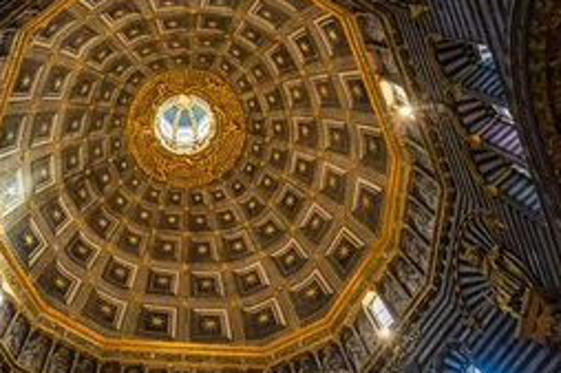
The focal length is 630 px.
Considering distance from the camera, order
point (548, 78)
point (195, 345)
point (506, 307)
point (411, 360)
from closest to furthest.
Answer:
1. point (548, 78)
2. point (506, 307)
3. point (411, 360)
4. point (195, 345)

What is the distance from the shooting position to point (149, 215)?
2656cm

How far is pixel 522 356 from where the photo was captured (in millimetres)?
16337

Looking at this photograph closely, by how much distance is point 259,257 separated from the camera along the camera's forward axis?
26.3 metres

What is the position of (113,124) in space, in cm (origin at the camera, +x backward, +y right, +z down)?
(-2599, -713, -263)

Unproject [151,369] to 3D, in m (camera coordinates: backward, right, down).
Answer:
(-22.23, -4.68, 6.52)

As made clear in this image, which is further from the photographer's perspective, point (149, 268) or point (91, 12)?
point (149, 268)

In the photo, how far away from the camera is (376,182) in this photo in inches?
914

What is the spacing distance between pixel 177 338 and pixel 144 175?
700cm

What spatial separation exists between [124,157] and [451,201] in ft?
45.2

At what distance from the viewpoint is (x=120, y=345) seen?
22478 mm

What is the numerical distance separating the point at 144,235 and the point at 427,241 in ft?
38.3

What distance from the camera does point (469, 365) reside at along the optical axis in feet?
59.9

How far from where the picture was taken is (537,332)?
14854 mm

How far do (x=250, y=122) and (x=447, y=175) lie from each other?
10601 mm

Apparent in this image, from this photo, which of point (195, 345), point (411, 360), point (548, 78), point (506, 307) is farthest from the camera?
point (195, 345)

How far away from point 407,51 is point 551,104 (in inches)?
171

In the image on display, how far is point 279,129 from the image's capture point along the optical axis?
87.0 ft

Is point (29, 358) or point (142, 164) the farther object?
point (142, 164)

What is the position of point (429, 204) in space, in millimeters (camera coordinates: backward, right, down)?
(-20487, 4352, 512)

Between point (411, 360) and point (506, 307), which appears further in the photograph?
point (411, 360)

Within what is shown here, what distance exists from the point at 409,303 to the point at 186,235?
33.6ft

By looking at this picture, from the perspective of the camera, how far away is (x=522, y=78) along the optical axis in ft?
43.3
